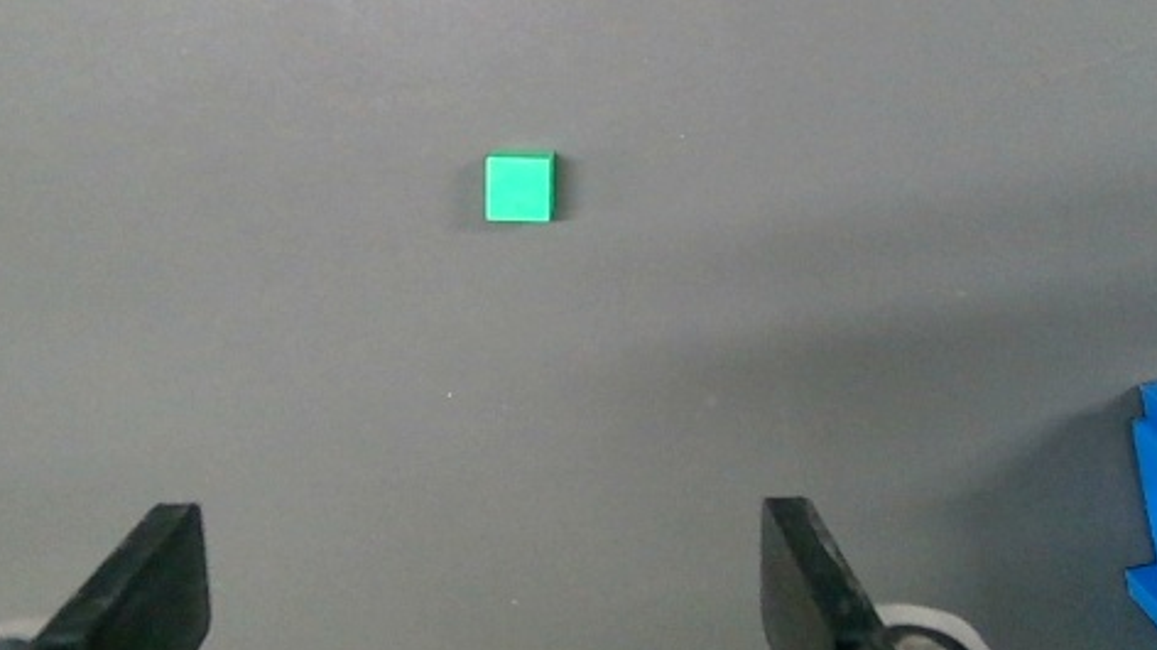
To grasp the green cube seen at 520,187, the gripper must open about forty-two millimetres.
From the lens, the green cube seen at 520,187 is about five hundred thirty-nine millimetres away.
